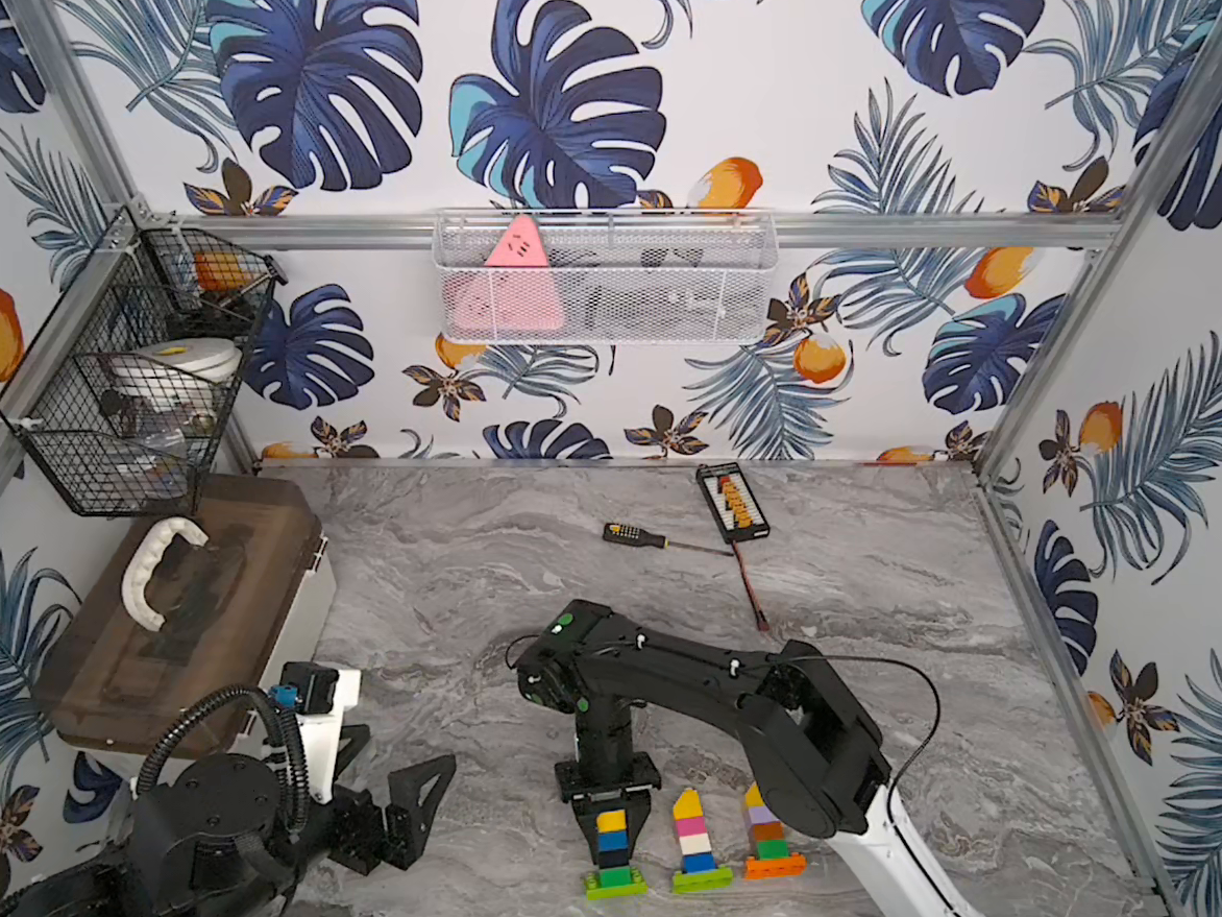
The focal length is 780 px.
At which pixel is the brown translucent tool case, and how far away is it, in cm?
(195, 601), 84.1 cm
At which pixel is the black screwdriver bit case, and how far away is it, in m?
(739, 514), 1.148 m
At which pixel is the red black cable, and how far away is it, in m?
(741, 560), 1.111 m
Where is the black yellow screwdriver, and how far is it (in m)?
(612, 530), 1.117 m
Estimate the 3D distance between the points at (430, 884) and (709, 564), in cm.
55.7
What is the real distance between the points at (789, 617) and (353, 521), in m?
0.646
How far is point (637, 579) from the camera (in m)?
1.096
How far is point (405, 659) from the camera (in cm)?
101.5
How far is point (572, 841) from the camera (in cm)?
86.7
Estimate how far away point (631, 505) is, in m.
1.185
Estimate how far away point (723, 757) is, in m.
0.929
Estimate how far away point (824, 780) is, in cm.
57.1
